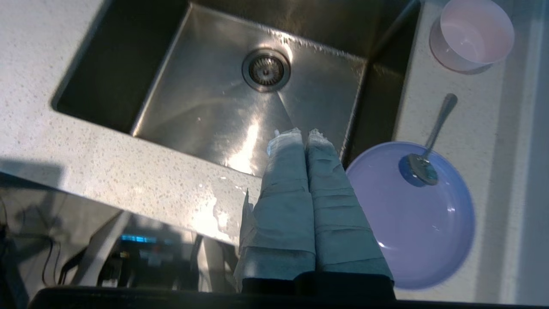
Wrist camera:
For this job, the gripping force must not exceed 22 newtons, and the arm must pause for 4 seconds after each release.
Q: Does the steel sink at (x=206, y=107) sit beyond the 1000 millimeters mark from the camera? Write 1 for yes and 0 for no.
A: 0
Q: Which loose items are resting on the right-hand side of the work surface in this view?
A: A pink bowl, a metal spoon and a shallow purple dish are resting there.
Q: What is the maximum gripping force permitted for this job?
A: The maximum gripping force permitted is 22 newtons.
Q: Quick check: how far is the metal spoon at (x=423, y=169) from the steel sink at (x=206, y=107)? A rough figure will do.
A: Somewhere around 468 millimeters.
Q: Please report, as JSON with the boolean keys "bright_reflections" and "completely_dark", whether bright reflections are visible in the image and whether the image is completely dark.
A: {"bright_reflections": true, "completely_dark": false}
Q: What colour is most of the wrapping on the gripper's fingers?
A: Most of the wrapping on the gripper's fingers is a greyish blue-green.
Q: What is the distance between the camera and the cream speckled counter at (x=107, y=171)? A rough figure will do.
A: 378 millimeters or so.
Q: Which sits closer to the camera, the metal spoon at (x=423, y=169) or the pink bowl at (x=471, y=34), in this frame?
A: The metal spoon.
